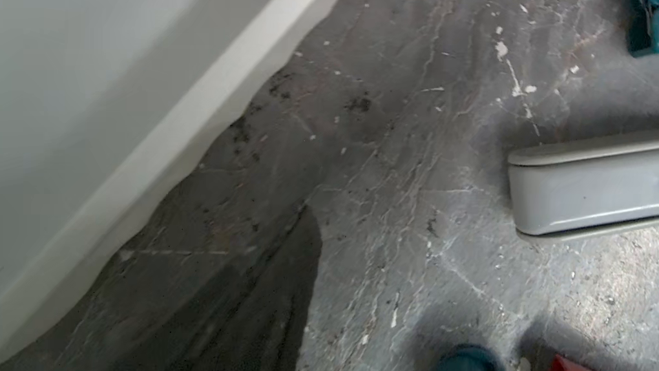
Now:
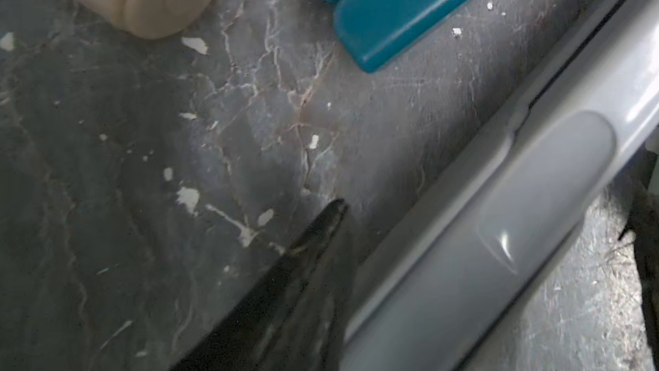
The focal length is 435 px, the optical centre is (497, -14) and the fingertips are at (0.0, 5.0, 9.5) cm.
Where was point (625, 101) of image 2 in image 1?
out of view
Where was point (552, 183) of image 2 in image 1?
out of view
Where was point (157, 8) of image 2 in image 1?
out of view
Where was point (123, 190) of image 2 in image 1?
[475, 22]
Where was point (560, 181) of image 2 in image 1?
out of view
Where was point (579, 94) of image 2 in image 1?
out of view
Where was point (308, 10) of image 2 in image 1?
out of view
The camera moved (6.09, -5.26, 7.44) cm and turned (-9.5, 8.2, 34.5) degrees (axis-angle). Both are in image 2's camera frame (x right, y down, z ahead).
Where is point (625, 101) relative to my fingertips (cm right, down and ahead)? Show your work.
Same point in image 1: out of view, so can't triangulate
Depth by eye: about 9.5 cm
Right of the camera: about 2.8 cm
Down from the camera: about 2.3 cm
From the fingertips = (right, down, depth) - fingertips = (2.8, 2.3, 9.5) - (0.0, 5.0, 9.5) = (2.8, -2.7, 0.0) cm
Between the fingers? no
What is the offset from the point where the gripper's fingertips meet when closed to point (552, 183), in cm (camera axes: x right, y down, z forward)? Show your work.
Same point in image 1: out of view, so can't triangulate
Depth by eye: about 9.1 cm
Right of the camera: about 1.2 cm
Down from the camera: about 3.9 cm
From the fingertips = (right, down, depth) - fingertips = (1.2, 3.9, 9.1) - (0.0, 5.0, 9.5) = (1.2, -1.1, -0.4) cm
Between the fingers? maybe
